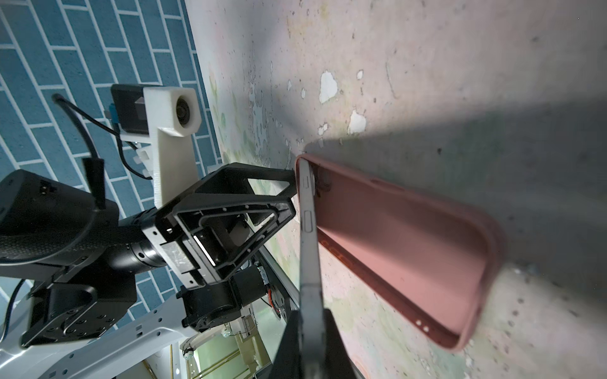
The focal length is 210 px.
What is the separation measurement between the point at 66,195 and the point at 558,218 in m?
0.265

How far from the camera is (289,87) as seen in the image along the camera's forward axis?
18.7cm

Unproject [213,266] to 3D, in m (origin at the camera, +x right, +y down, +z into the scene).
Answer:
(-0.071, 0.047, 0.158)

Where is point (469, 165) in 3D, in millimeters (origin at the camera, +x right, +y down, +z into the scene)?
(66, -13, 88)

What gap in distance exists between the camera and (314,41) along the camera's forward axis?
0.146 metres

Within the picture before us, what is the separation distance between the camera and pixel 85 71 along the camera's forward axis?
43.6cm

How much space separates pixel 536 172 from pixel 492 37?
0.045 meters

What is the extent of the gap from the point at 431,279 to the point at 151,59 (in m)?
0.654

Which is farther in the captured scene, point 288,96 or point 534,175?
point 288,96

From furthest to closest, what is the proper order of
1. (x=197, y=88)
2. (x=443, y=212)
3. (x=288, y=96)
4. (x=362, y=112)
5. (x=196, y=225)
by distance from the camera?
(x=197, y=88), (x=288, y=96), (x=196, y=225), (x=362, y=112), (x=443, y=212)

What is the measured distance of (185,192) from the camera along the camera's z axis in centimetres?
17.2

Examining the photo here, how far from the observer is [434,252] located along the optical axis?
107mm

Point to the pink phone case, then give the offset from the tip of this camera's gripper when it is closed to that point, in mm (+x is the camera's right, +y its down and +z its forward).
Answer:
[410,256], offset (58, -20, 27)

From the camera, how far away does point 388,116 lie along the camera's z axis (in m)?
0.113

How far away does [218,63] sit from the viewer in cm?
35.6

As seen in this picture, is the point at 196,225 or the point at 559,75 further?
the point at 196,225

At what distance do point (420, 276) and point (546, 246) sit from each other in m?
0.055

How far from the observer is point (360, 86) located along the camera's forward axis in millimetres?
123
